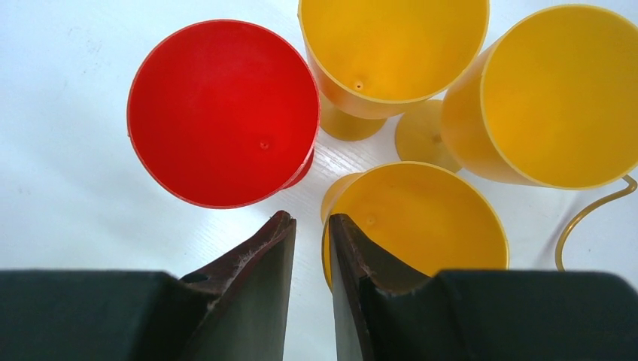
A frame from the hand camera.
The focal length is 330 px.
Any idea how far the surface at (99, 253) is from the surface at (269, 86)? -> around 9.9 inches
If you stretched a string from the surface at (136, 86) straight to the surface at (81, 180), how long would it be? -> around 8.6 inches
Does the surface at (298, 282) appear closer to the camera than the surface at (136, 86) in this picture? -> no
